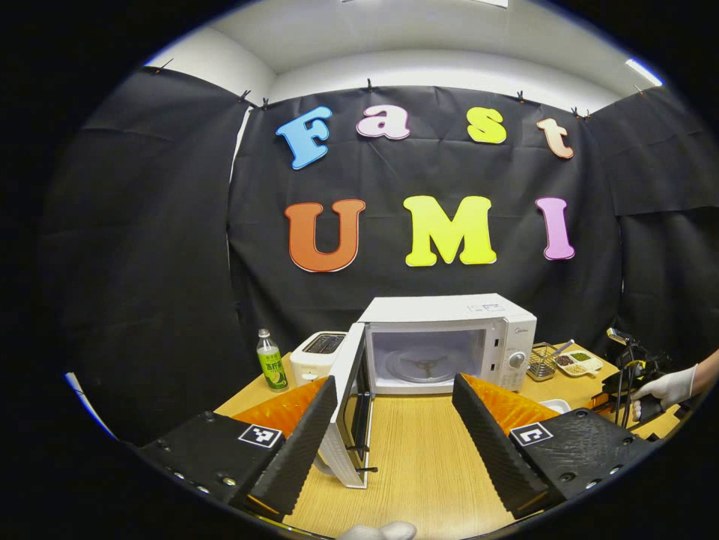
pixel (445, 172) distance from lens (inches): 31.4
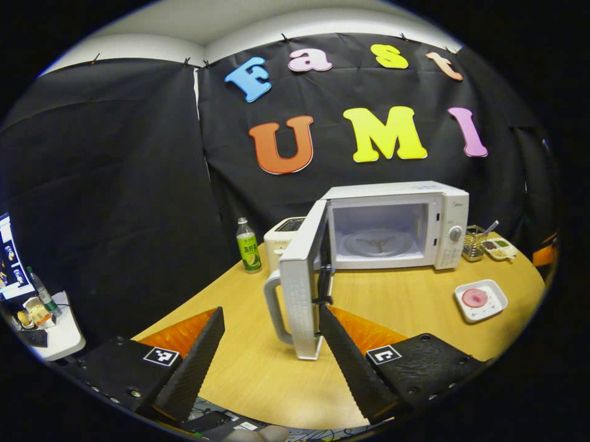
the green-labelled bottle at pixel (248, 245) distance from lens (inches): 22.1
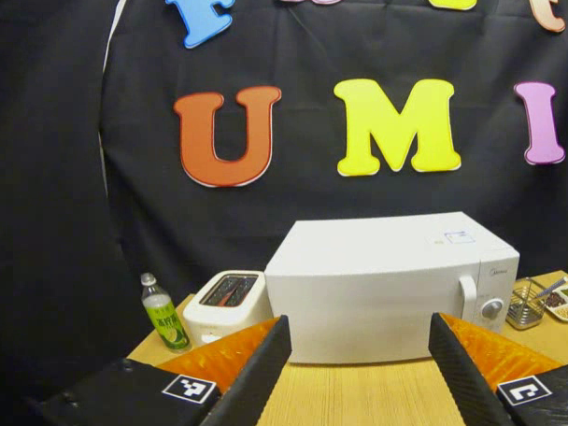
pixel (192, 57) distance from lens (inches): 28.5
